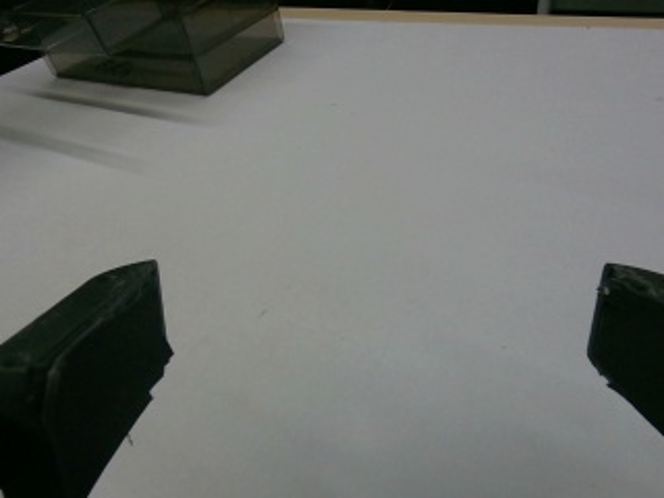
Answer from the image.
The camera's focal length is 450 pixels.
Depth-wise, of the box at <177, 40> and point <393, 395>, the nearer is point <393, 395>.
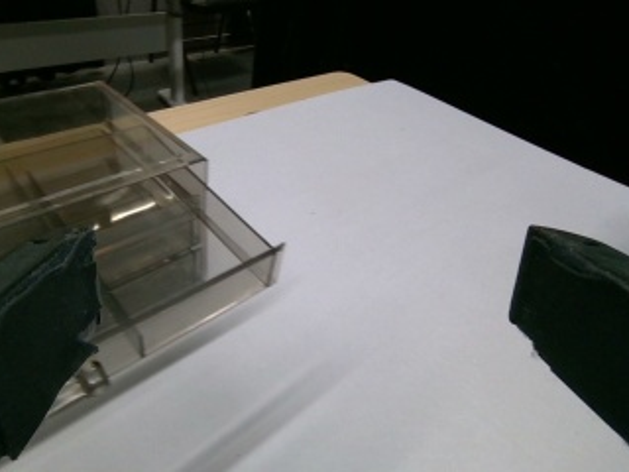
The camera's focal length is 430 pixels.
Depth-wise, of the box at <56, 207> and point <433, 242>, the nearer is the box at <56, 207>.
